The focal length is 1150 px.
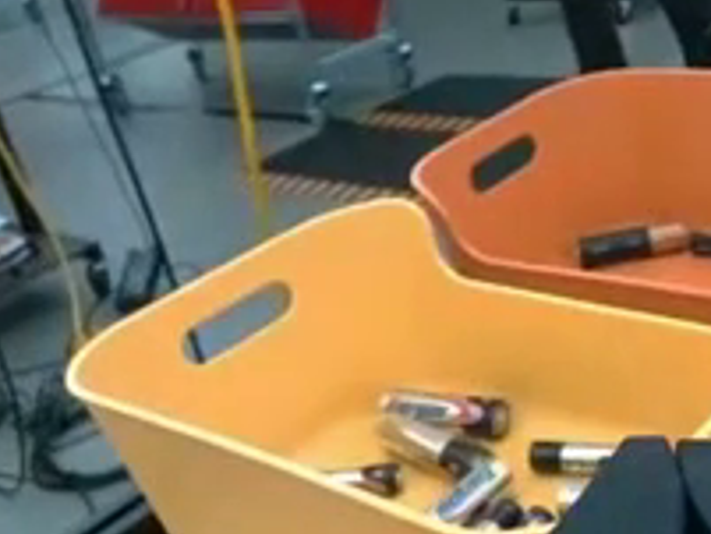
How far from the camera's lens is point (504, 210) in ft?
1.613

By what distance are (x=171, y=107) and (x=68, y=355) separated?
2103 millimetres

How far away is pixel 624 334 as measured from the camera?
36.8 centimetres

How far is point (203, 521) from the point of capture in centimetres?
33.5

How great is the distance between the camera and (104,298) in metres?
2.962

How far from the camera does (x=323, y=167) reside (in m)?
3.546

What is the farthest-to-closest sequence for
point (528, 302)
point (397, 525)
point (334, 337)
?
1. point (334, 337)
2. point (528, 302)
3. point (397, 525)

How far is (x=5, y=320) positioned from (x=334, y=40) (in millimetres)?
1699

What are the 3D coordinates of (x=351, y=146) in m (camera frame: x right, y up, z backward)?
(0.005, 0.374, -3.671)

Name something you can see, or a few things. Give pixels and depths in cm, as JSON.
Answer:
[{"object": "silver batteries", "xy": [458, 450], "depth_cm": 38.5}, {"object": "dark batteries", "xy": [670, 245], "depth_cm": 50.2}]

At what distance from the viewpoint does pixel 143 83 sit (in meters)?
5.087

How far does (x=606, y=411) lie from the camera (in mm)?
383

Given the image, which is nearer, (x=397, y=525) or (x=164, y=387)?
(x=397, y=525)

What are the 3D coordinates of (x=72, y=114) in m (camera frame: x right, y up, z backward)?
(-1.038, 0.574, -4.659)

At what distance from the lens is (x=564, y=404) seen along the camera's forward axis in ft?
1.304

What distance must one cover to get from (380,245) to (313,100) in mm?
3722

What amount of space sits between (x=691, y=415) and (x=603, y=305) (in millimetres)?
47

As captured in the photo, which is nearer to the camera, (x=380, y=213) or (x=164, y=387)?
(x=164, y=387)
